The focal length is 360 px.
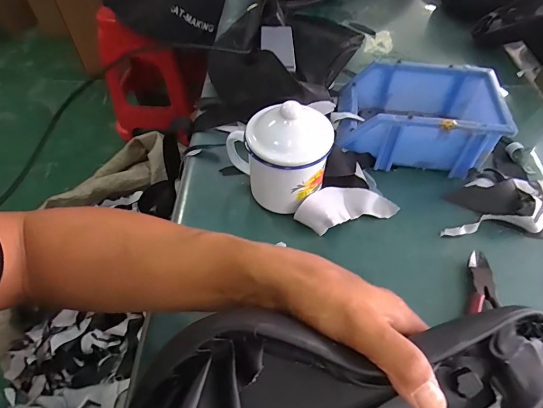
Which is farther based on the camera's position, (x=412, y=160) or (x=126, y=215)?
(x=412, y=160)

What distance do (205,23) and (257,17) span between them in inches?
26.55

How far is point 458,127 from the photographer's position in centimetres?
38.2

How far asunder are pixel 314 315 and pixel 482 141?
30.5 cm

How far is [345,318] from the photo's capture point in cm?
19.1

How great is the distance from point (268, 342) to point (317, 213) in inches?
7.78

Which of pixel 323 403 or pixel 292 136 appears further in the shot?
pixel 292 136

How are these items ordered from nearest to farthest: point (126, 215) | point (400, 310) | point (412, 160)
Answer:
point (400, 310) → point (126, 215) → point (412, 160)

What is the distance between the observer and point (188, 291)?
245 millimetres

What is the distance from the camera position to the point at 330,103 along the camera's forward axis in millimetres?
447

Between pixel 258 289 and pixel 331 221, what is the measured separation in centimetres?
16.7

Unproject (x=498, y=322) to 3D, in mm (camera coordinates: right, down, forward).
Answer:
(127, 66, 203)

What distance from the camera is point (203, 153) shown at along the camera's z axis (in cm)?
45.2

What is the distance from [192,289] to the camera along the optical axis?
9.57 inches

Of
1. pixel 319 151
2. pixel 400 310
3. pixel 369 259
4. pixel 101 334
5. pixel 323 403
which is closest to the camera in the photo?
pixel 323 403

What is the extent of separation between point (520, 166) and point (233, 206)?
0.359m

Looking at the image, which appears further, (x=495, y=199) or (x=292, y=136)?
(x=495, y=199)

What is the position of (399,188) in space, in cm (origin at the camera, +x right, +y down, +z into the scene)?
(15.3, -1.9, 43.3)

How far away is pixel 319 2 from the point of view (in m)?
0.774

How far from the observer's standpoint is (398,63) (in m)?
0.456

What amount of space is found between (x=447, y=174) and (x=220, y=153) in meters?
0.276

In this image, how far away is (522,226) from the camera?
38.1cm

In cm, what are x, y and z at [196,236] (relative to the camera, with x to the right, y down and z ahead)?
(-5.1, 2.2, 24.4)
